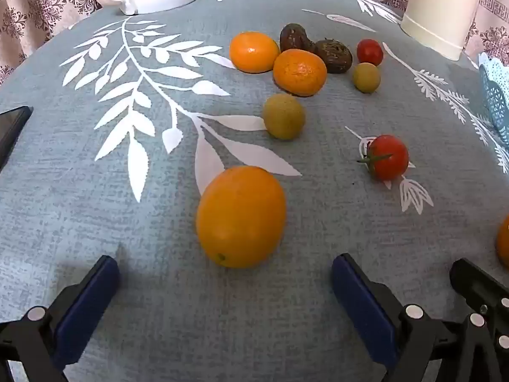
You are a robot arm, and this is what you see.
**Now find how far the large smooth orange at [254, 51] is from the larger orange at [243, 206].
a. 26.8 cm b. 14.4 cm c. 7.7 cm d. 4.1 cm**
b

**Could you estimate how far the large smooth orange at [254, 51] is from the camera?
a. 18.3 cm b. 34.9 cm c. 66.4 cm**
a

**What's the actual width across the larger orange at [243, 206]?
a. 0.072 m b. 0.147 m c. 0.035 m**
c

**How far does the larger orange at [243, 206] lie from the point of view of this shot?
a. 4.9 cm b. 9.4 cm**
b

